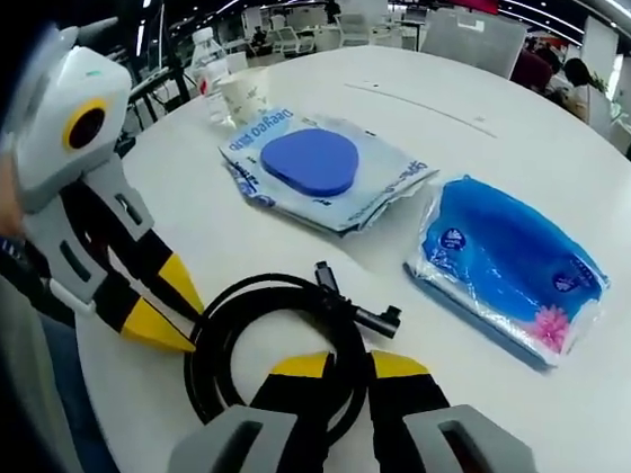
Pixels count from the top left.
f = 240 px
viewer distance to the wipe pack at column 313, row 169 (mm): 210
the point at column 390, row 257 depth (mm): 158
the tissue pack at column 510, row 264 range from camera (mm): 111
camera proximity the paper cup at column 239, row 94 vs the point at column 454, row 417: point at column 454, row 417
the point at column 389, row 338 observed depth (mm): 117
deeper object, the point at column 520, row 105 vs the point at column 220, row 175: point at column 520, row 105
